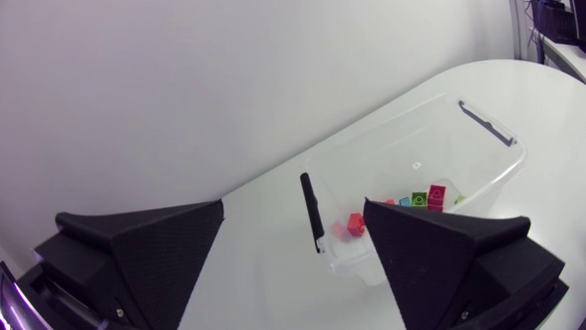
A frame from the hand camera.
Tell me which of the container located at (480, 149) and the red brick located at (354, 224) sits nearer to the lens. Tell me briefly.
The container is nearer the lens.

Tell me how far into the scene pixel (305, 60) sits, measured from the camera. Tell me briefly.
Depth: 52.3 cm.

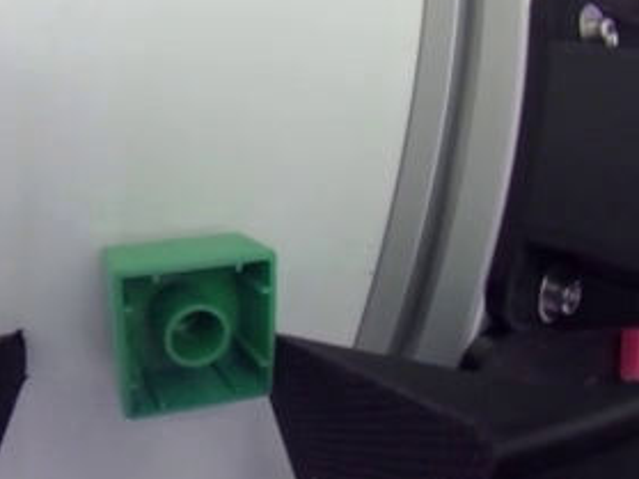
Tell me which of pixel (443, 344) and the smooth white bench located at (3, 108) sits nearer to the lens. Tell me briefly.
The smooth white bench located at (3, 108) is nearer the lens.

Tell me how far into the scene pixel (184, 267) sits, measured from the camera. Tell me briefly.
Depth: 8.9 cm.

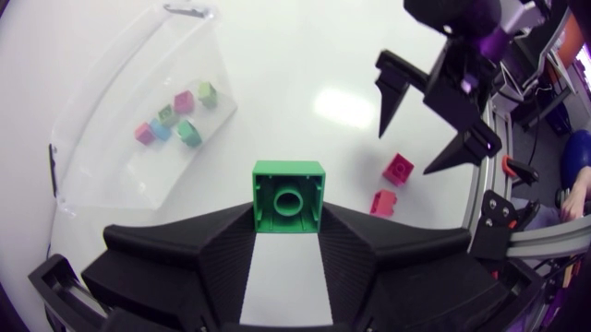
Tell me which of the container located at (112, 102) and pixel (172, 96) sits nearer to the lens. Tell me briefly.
Pixel (172, 96) is nearer the lens.

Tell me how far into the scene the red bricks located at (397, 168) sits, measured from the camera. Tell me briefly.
Depth: 25.3 cm.

